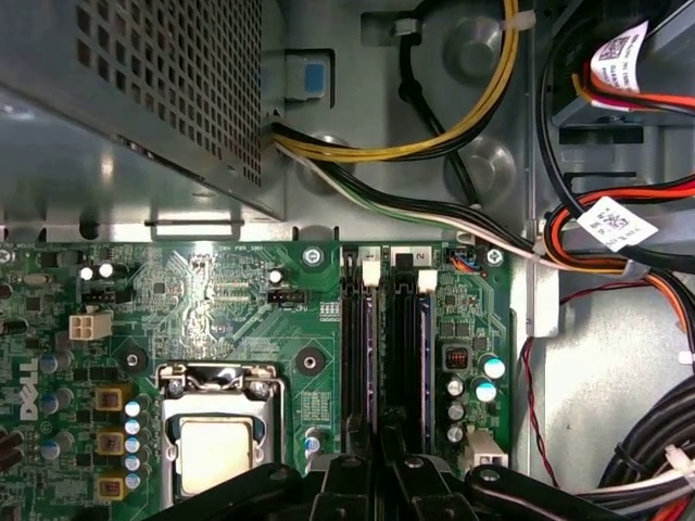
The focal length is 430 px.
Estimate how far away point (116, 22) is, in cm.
6.2
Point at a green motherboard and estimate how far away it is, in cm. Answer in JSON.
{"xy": [240, 294], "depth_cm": 17.7}
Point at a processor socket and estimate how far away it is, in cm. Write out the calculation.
Pixel: (218, 445)
Opposite edges: (163, 435), (285, 430)
Apparent span = sqrt((285 - 163)**2 + (435 - 430)**2) = 122 px
True span ~ 4.9 cm
Distance = focal length * true span / apparent span = 430 * 4.9 / 122 = 17.3 cm
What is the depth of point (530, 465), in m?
0.178
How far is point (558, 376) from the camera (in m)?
0.180
